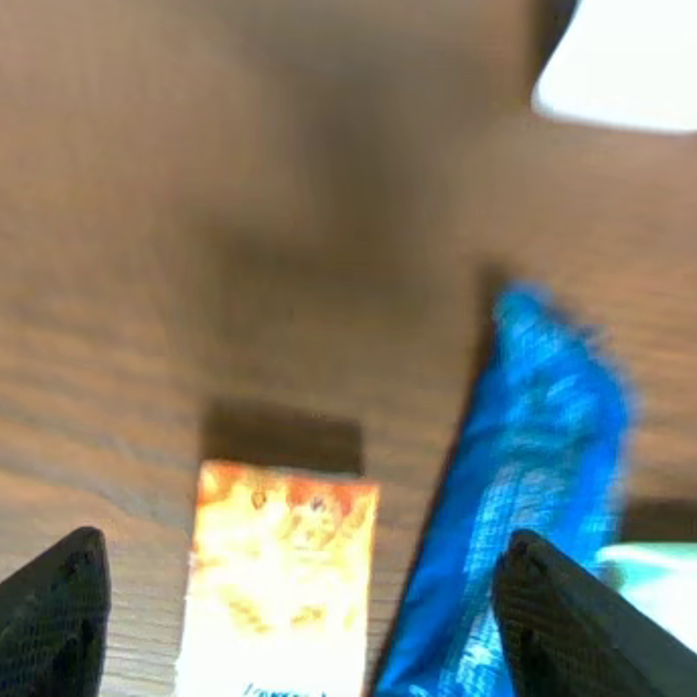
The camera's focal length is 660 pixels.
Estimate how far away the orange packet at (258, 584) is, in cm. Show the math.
Real span ≈ 5.2 cm
Endpoints: (189, 578), (366, 594)
Span in pixels = √((366 − 189)² + (594 − 578)²) = 178 px
Distance from the camera = focal length × real span / span in pixels = 660 × 5.2 / 178 = 19.3 cm
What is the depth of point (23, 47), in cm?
25.1
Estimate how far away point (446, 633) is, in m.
0.200
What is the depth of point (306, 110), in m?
0.258
